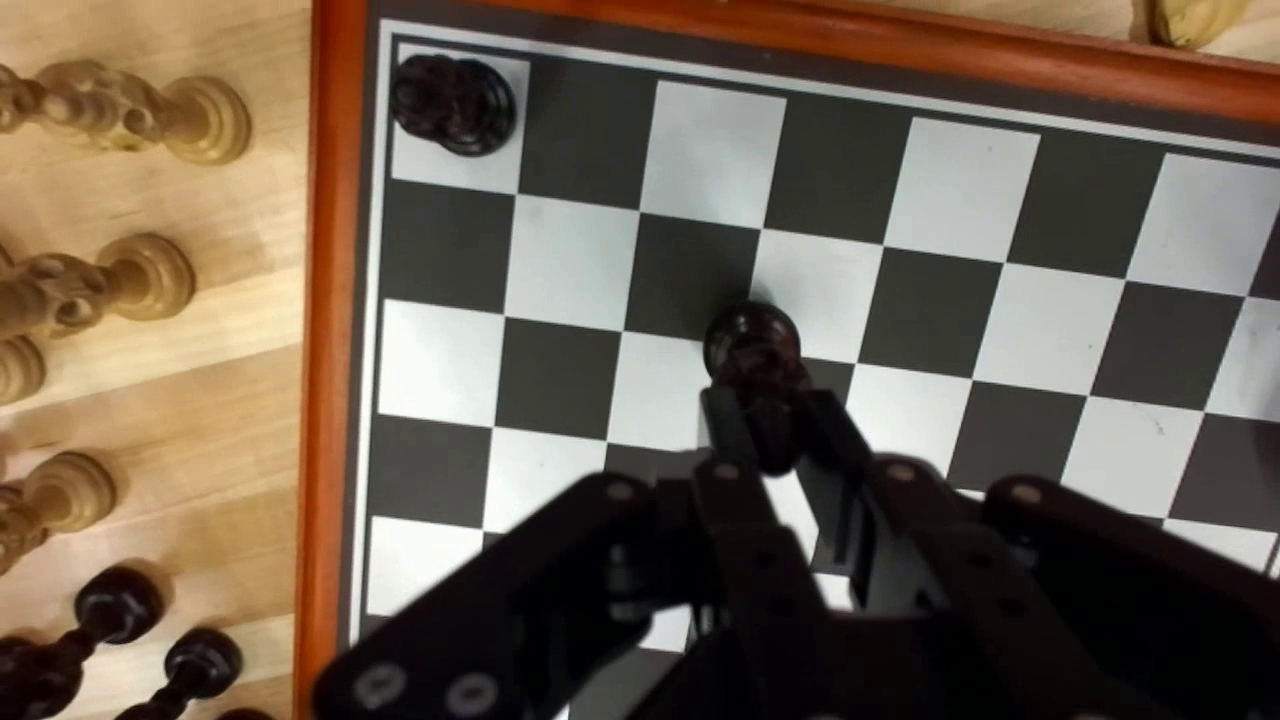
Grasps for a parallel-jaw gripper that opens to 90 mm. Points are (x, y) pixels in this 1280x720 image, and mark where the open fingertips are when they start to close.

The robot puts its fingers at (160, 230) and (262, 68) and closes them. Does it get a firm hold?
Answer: No

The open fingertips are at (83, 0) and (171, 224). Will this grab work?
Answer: Yes

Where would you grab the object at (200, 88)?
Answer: [[96, 198], [181, 23]]

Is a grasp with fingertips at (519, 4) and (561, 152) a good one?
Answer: No

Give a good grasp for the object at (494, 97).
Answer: [[388, 98], [531, 120]]

